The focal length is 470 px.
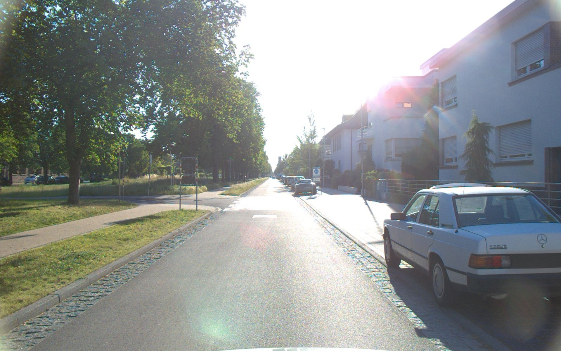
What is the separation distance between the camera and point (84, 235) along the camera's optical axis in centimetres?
1137

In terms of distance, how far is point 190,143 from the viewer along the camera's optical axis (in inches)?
1959

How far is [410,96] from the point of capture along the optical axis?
134ft

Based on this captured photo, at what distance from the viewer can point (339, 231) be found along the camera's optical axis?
13762 mm

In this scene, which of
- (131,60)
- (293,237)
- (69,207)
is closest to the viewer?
(293,237)

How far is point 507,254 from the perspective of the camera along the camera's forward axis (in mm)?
4887

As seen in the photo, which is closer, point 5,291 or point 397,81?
point 5,291

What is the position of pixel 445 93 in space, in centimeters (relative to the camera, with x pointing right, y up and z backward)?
(909, 429, -2677)

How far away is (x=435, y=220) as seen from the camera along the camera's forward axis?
6261mm

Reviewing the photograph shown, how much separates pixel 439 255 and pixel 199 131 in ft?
157

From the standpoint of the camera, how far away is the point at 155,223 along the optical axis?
15286 millimetres

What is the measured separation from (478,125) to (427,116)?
16160 millimetres

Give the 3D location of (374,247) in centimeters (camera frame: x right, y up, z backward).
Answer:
(198, -157, -1045)

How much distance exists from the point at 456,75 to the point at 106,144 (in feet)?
58.0

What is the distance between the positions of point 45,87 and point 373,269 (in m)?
15.5

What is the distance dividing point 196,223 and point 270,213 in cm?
452

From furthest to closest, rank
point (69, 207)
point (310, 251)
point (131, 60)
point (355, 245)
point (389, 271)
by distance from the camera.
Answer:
point (69, 207) → point (131, 60) → point (355, 245) → point (310, 251) → point (389, 271)

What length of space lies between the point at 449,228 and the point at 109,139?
1710 cm

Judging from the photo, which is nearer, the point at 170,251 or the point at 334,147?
the point at 170,251

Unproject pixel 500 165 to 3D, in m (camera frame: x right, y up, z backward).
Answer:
(9.14, 0.31, -20.07)

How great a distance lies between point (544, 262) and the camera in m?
4.92

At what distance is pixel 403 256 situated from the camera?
7876mm

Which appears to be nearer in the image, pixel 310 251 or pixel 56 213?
pixel 310 251
